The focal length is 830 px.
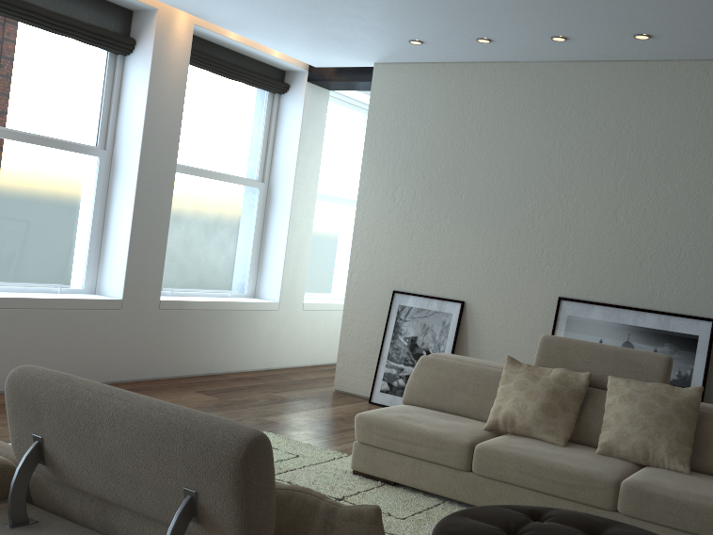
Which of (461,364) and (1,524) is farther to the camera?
(461,364)

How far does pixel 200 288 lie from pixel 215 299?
20cm

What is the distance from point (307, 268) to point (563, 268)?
10.2ft

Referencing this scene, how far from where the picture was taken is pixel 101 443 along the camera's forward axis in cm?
189

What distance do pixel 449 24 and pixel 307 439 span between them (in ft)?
10.1

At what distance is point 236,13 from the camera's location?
6.50m

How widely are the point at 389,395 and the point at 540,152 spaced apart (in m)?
2.38

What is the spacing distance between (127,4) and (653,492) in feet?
17.3

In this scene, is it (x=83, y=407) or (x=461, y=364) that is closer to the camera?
(x=83, y=407)

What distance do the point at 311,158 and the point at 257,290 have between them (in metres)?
1.45

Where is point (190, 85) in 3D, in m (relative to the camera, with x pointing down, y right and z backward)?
(-1.64, -1.49, -7.58)

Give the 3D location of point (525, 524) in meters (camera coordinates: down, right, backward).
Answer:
(0.99, 0.65, -3.21)

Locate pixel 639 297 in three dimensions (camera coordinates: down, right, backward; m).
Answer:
(0.22, 2.11, -6.12)

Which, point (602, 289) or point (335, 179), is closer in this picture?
point (602, 289)

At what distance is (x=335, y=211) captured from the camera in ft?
31.4

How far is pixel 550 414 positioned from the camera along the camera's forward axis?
458 cm

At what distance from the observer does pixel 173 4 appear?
648cm

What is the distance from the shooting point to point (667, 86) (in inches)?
239

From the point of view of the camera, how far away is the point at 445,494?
450 cm

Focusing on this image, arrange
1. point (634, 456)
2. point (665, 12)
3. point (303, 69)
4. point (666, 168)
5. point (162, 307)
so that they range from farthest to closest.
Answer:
point (303, 69)
point (162, 307)
point (666, 168)
point (665, 12)
point (634, 456)

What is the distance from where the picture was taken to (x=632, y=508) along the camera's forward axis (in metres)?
3.93

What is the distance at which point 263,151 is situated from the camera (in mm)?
8478

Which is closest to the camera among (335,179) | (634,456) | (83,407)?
(83,407)
